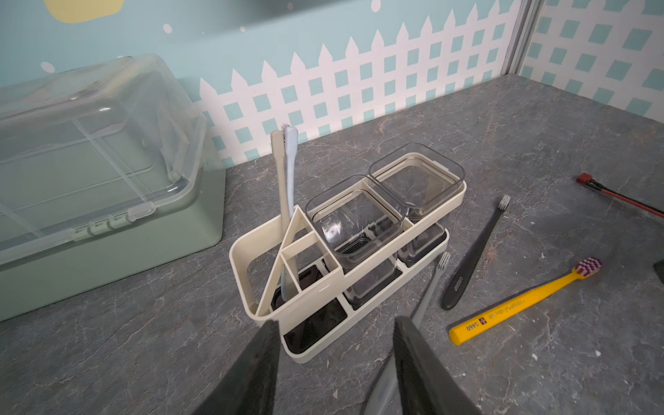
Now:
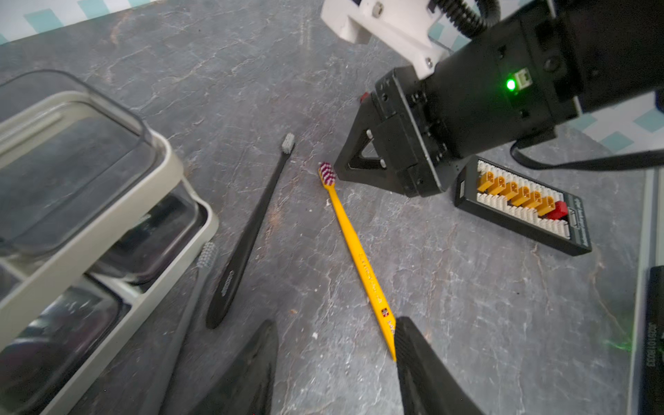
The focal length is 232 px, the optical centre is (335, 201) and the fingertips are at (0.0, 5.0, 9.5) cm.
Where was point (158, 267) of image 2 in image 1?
[417, 256]
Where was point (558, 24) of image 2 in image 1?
out of view
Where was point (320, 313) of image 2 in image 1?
[539, 341]
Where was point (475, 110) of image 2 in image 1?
out of view
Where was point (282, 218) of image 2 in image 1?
[497, 255]
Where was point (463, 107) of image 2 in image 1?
out of view
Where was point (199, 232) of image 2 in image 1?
[439, 245]
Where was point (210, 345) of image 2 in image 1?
[443, 321]
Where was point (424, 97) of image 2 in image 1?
out of view
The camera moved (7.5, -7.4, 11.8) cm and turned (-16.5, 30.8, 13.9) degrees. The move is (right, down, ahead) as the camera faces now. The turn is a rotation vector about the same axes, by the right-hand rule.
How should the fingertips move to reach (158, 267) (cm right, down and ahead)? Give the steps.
In image 1: (417, 256)
Lens distortion: small
With the camera's turn undone = (417, 256) rotated by (16.5, -30.8, -13.9) degrees = (291, 181)
Disparity in x = 291 - 158 = 133 px
Pixels from centre = 291 - 335 = -44 px
Depth = (focal length * move right - pixels from centre * move ahead) / disparity = (232 * 7.5 - (-44) * 11.8) / 133 = (1740 - (-519.2)) / 133 = 2259.2 / 133 = 17.0 cm
Right of the camera: about -13.0 cm
Down from the camera: about 4.6 cm
From the fingertips = (right, down, depth) - fingertips = (-13.0, 4.6, 17.0) - (0.0, 5.0, 9.5) = (-13.0, -0.4, 7.5) cm
Between the fingers? no
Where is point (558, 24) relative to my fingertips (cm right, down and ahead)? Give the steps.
In image 1: out of view, so can't triangulate
Depth by eye: about 10.2 cm
Right of the camera: about 9.8 cm
Down from the camera: about -7.3 cm
From the fingertips = (right, down, depth) - fingertips = (9.8, -7.3, 10.2) - (0.0, 5.0, 9.5) = (9.8, -12.3, 0.7) cm
Between the fingers? no
